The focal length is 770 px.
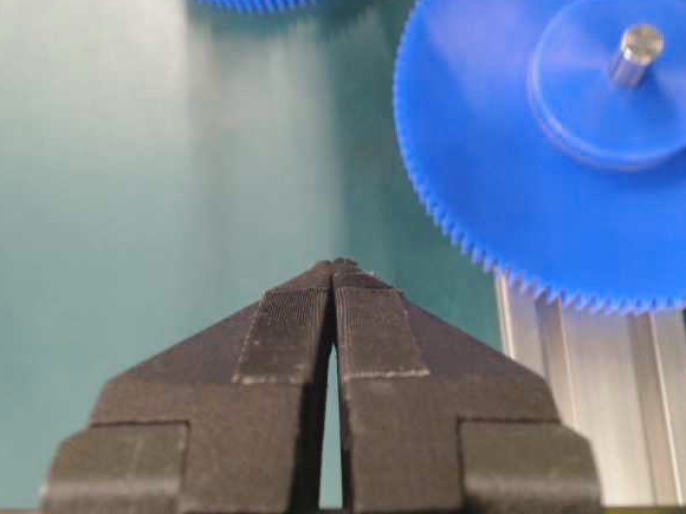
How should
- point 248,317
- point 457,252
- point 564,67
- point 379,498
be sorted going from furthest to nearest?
point 457,252, point 564,67, point 248,317, point 379,498

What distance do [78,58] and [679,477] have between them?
28.9 cm

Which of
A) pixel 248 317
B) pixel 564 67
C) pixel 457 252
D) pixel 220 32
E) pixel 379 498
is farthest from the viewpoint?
pixel 220 32

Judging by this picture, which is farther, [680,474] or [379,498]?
[680,474]

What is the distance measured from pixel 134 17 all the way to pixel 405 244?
6.20 inches

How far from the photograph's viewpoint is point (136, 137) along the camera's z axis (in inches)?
12.78

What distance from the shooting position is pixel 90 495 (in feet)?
0.25

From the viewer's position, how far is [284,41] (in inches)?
12.80

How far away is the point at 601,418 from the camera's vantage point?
258 millimetres

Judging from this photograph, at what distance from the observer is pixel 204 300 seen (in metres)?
0.30

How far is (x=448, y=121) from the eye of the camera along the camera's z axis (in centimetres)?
25.5

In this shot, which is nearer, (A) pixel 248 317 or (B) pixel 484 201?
(A) pixel 248 317

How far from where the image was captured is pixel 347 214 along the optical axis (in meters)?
0.30

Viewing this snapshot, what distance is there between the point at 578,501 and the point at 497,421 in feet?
0.04

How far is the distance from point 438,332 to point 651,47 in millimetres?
153

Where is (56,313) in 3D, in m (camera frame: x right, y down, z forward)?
(-0.116, 0.023, 0.312)

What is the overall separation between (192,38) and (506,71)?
0.14m

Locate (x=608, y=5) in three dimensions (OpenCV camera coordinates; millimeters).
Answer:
(86, -81, 248)

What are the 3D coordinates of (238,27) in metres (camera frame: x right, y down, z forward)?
(-0.045, -0.098, 0.329)

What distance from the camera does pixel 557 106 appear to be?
0.24 m

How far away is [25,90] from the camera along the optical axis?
1.105 ft

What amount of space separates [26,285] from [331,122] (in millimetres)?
142

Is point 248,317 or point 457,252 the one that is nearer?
point 248,317
